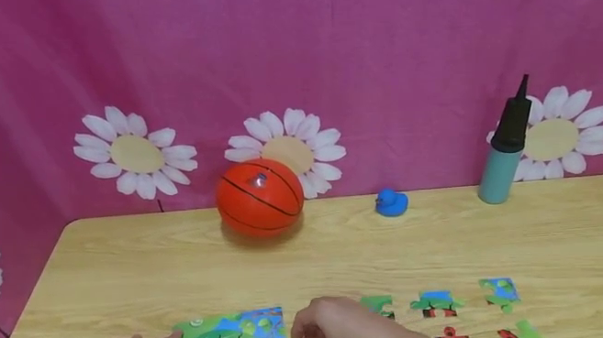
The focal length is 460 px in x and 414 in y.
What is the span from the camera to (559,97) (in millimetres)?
661

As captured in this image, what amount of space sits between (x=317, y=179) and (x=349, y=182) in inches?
2.14

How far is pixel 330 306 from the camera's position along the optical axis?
471 mm

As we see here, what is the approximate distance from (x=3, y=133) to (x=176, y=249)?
0.960ft

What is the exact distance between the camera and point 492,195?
70.8cm

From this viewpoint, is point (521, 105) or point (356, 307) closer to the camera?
point (356, 307)

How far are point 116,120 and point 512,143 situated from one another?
55.6 centimetres

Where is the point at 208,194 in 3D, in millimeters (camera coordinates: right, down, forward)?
(-155, 47, 764)

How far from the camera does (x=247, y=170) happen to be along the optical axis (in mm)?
643

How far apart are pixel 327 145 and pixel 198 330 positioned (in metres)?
0.341

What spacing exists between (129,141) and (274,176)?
9.00 inches

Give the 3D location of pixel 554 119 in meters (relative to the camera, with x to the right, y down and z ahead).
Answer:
(0.369, -0.079, 0.678)

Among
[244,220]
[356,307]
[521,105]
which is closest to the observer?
[356,307]

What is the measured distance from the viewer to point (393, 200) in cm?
70.8

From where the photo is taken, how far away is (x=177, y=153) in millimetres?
689

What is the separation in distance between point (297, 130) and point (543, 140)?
1.221ft

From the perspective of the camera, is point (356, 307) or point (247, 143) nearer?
point (356, 307)

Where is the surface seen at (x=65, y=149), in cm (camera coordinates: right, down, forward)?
(-34.9, -3.2, 68.5)

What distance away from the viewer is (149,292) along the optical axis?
64.5 centimetres

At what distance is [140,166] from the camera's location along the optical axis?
0.717m

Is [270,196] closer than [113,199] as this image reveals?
Yes

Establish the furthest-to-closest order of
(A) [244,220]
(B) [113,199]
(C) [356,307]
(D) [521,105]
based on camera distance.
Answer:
(B) [113,199], (A) [244,220], (D) [521,105], (C) [356,307]

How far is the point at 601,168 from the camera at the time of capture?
0.726 m
